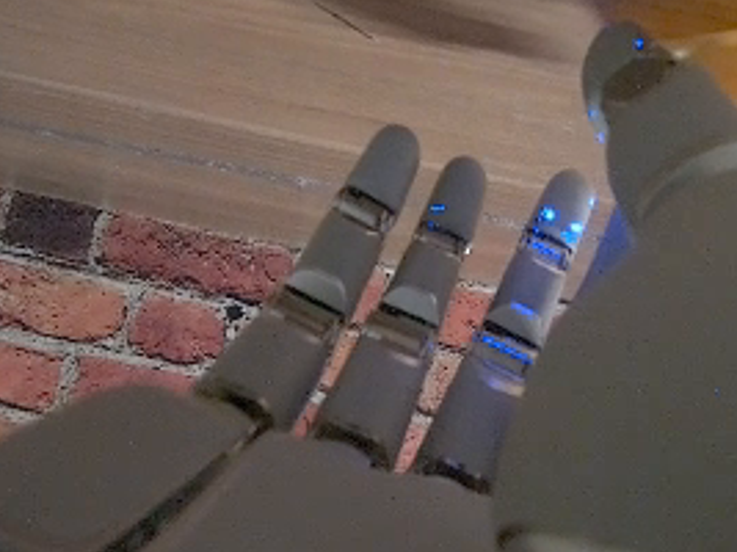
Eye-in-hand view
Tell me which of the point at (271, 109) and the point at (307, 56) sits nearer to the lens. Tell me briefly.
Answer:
The nearer one is the point at (307, 56).
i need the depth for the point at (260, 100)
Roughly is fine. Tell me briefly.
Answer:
276 mm.
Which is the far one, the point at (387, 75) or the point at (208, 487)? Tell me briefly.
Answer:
The point at (387, 75) lies farther out.
